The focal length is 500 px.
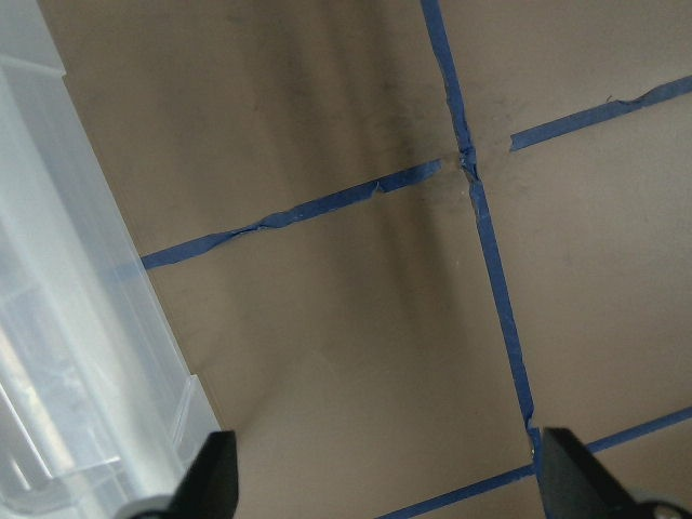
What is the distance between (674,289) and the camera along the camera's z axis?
0.353 metres

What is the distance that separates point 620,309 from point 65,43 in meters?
0.387

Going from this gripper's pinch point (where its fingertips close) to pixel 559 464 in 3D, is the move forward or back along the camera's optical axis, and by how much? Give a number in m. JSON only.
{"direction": "back", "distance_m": 0.028}

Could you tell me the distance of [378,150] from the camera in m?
0.305

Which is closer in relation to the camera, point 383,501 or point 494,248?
point 494,248

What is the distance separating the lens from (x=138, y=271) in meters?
0.304

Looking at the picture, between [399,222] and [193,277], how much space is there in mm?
134

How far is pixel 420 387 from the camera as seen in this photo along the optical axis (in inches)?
13.74

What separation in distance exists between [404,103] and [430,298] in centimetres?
12.7

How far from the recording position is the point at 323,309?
0.327m

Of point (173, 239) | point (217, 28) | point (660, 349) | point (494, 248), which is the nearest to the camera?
point (217, 28)

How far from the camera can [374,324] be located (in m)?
0.333

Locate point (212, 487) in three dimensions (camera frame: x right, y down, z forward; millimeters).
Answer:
(-34, 56, 120)

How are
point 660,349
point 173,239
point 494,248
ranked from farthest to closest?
point 660,349
point 494,248
point 173,239

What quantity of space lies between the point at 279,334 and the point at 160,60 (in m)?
0.179

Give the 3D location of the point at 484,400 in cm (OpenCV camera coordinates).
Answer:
(9.5, 10.3, 35.8)

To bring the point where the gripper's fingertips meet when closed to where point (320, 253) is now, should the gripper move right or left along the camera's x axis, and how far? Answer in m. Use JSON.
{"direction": "left", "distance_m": 0.031}

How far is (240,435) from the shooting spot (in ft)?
1.122

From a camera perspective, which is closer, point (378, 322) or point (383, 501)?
point (378, 322)

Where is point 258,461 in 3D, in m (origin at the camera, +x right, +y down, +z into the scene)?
(-0.065, 0.143, 0.349)

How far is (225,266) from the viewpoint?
31.2cm

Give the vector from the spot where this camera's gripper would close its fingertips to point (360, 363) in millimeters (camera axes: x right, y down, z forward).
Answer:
(-5, 13, 180)

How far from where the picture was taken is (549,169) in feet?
1.051

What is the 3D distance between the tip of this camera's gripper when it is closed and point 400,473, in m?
0.228

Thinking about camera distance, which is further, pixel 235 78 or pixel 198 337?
pixel 198 337

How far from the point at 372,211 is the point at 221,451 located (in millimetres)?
205

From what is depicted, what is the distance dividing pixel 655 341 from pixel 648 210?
99mm
